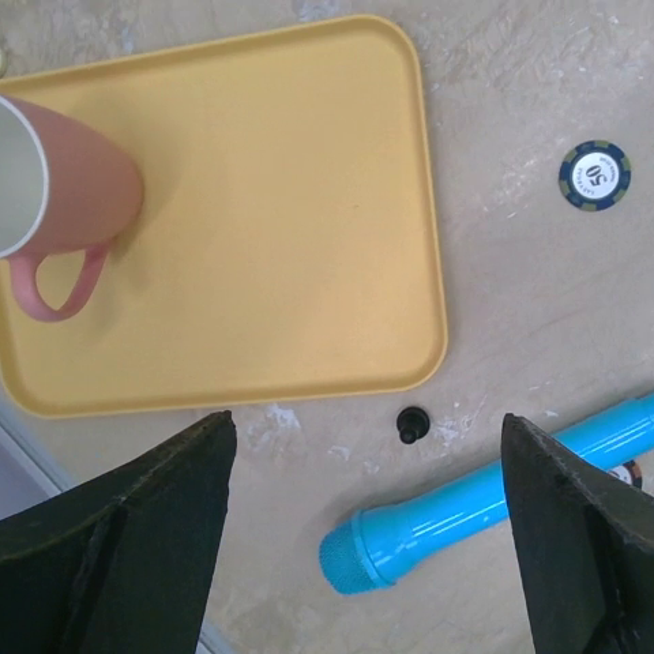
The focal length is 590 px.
Input: To carry the mug over to the black screw near (x=412, y=418), should the arm head toward the right side of the frame?
Output: yes
Input: Compared with the blue microphone-like tube, which side edge of the frame is the mug farther from, left or right?
Output: right
